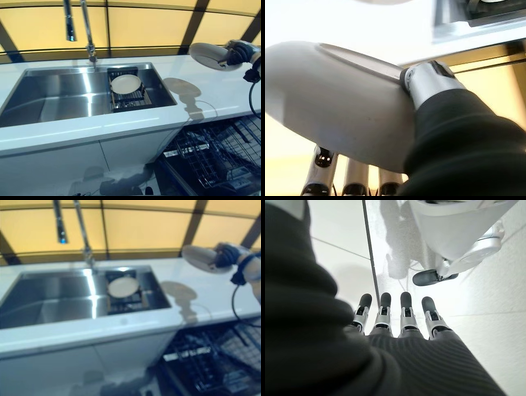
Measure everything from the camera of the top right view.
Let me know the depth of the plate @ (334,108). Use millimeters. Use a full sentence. Seen from the camera, the plate @ (334,108) lies at a depth of 91 millimeters.
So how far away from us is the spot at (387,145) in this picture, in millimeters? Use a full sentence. Looking through the camera, the spot at (387,145) is about 90 millimeters away.
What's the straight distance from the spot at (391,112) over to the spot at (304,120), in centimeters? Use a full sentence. The spot at (391,112) and the spot at (304,120) sit about 5 centimeters from each other.
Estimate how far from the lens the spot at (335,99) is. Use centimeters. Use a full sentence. In camera coordinates, the spot at (335,99) has a depth of 9 centimeters.
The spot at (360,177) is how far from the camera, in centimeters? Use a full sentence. The camera is separated from the spot at (360,177) by 10 centimeters.
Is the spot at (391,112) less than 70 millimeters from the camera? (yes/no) No.
